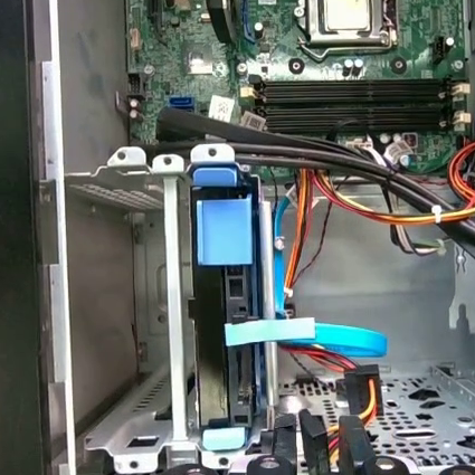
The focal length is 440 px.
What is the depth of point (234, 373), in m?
0.18
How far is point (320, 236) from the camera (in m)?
0.34
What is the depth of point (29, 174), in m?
0.16
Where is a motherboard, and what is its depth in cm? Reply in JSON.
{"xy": [351, 63], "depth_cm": 31.8}
